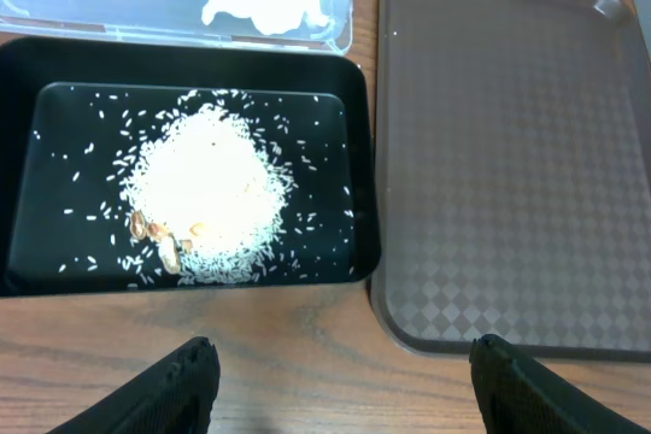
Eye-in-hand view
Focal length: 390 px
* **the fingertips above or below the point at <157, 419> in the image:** above
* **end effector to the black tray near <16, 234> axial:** 17.0cm
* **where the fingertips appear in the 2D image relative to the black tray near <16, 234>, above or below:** below
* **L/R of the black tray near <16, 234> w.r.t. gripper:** left
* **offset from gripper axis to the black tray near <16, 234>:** 23.1cm left / 6.0cm down
